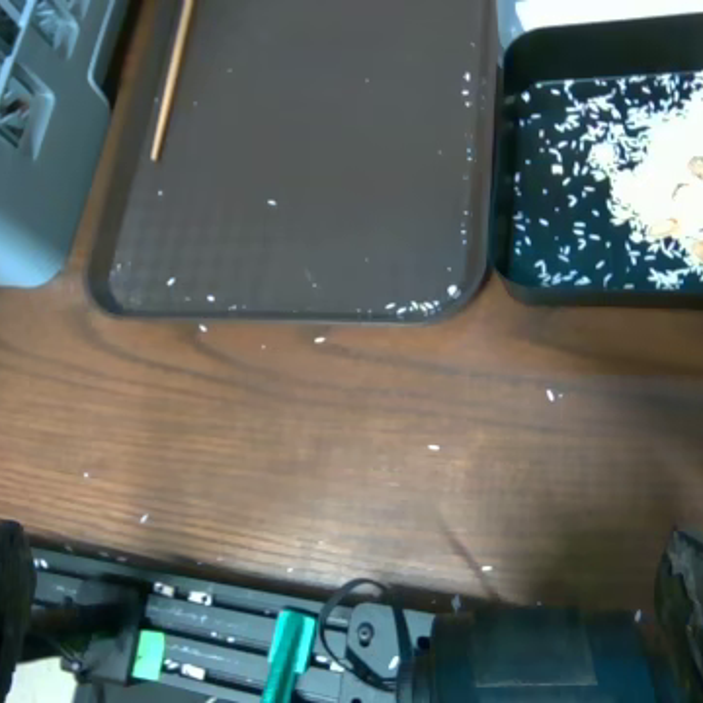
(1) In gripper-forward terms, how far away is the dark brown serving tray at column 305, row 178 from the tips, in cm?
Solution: 40.2 cm
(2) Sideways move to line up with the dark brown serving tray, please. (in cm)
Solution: Left 2.5 cm
